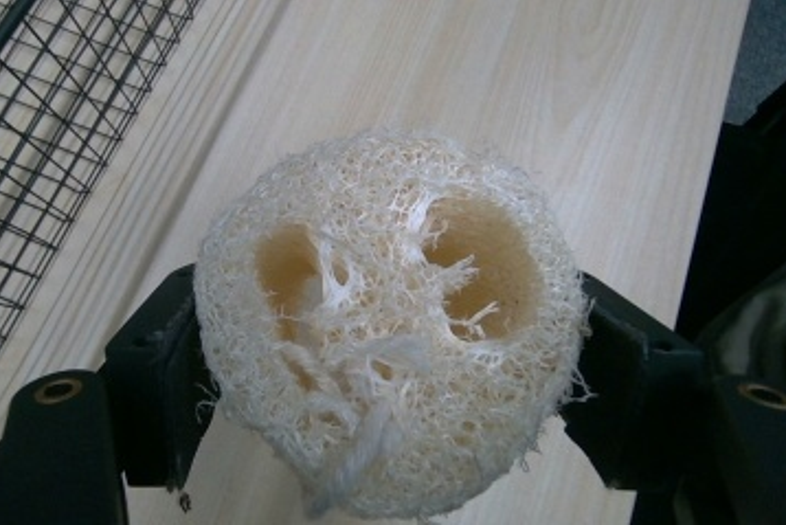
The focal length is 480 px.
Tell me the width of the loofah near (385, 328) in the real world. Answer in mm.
Around 50 millimetres across.
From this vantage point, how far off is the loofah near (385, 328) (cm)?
Close to 6.0 centimetres.
